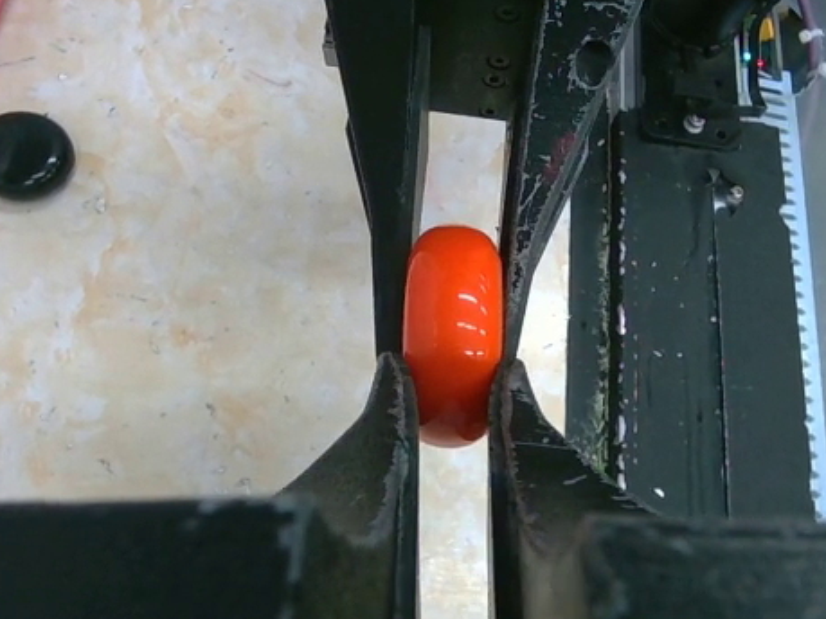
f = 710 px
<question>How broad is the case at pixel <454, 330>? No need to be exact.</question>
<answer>2 centimeters</answer>
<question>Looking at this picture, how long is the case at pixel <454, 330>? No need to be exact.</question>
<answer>5 centimeters</answer>
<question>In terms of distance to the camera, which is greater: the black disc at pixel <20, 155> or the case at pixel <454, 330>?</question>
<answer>the black disc</answer>
